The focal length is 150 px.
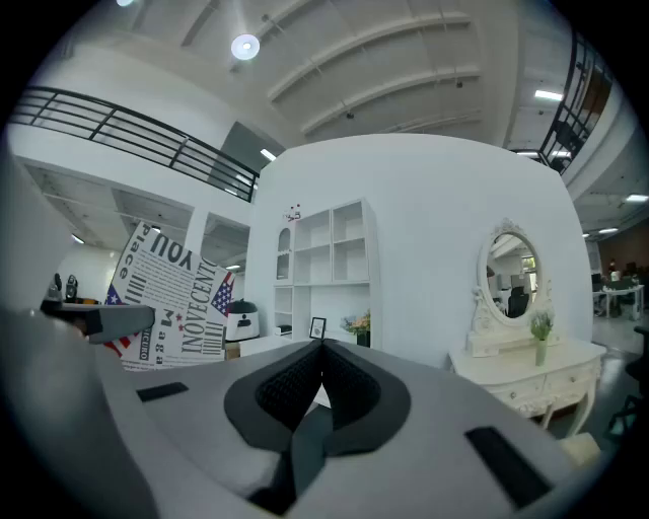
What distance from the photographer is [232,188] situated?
2580 mm

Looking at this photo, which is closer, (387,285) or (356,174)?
(387,285)

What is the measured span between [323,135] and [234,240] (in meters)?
4.51

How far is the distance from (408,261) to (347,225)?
0.65 meters

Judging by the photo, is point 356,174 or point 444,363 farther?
point 356,174

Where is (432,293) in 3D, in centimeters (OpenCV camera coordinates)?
(77.7, 22.8, 96.6)

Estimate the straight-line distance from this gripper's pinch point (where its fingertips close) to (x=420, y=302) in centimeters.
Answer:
116.4

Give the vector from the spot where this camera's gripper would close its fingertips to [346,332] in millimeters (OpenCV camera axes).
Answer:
(196, 568, 1157)

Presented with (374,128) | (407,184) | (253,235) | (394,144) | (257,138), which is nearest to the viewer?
(407,184)

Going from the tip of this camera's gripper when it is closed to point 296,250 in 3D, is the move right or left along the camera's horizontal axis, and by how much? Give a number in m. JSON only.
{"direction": "left", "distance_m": 0.257}

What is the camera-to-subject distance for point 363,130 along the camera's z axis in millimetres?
4042

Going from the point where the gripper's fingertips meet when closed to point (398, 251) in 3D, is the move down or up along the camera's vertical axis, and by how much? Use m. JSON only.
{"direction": "up", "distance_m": 0.133}

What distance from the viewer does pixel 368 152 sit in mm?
1492

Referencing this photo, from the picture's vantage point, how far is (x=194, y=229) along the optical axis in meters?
1.81

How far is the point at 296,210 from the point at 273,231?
2.216 feet

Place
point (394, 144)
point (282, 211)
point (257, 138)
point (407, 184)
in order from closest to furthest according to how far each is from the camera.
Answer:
1. point (407, 184)
2. point (394, 144)
3. point (282, 211)
4. point (257, 138)

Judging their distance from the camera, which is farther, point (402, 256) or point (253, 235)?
point (253, 235)

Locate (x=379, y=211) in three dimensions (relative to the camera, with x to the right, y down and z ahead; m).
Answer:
(0.496, -0.455, 1.303)

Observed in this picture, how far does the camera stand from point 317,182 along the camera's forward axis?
5.983 feet

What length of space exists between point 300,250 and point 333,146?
1591 millimetres

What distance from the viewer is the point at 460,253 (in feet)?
2.95

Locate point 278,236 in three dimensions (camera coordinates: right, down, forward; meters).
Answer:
(-0.498, -0.271, 1.603)

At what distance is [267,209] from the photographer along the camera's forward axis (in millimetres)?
2367

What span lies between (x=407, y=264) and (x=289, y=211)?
1.32 m

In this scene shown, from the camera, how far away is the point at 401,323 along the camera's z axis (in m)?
1.04

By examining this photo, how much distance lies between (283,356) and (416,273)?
1206 millimetres

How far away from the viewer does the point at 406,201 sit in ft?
3.89
